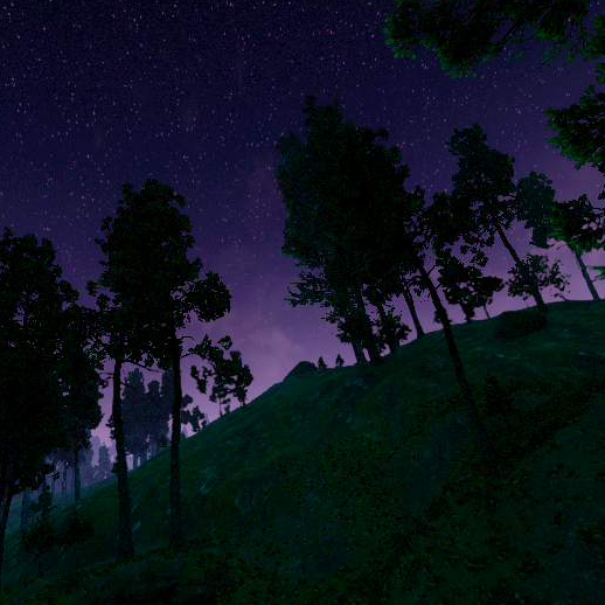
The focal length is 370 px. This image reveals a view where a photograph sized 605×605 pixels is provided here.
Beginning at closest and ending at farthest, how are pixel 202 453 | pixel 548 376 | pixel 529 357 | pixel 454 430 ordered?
pixel 454 430 → pixel 548 376 → pixel 529 357 → pixel 202 453

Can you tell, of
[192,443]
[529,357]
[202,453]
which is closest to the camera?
[529,357]

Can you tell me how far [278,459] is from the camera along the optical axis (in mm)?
37595

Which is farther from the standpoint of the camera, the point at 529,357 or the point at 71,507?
the point at 71,507

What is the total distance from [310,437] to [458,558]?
24.2 metres

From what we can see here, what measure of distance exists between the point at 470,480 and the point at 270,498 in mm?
19161

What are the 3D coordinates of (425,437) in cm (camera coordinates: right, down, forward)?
(943, 1035, 2906)

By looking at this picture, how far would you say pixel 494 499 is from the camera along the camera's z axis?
1823 centimetres

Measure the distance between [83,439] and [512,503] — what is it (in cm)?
8213

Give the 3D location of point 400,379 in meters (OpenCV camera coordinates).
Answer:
(11.15, 8.77, 43.25)

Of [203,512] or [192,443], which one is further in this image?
[192,443]

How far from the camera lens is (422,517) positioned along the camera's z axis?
22.4m

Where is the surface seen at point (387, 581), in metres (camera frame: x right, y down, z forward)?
(4.13, 13.64, 18.73)

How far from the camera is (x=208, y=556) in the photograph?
958 inches

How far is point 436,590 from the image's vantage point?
16347 millimetres

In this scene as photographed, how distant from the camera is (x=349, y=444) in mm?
35452

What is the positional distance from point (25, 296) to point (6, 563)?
33187mm

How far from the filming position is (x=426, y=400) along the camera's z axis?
3621cm

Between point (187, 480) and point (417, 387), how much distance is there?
2788 cm

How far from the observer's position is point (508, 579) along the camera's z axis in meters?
15.0

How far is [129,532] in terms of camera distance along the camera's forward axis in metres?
31.9

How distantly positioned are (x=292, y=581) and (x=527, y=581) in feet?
47.3
